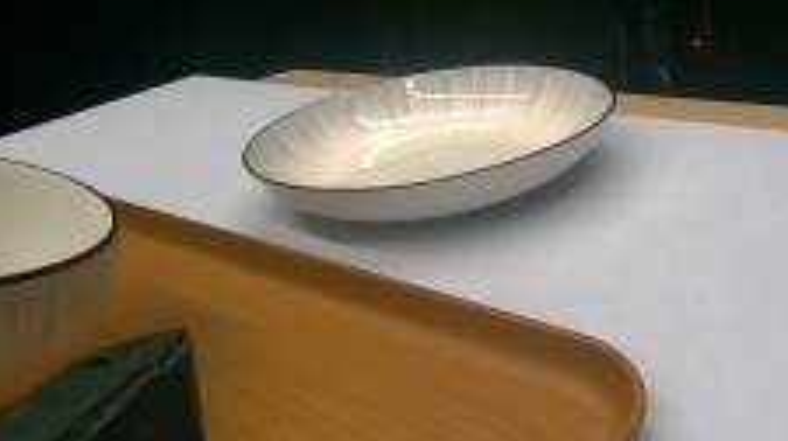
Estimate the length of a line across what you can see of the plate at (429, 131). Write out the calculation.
Real size ≈ 16.6 cm
Opposite edges: (261, 179), (611, 109)
Size in the image = √((611 − 261)² + (179 − 109)²) = 357 px
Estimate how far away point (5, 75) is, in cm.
78.8
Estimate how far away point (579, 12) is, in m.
1.287
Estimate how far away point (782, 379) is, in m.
0.218
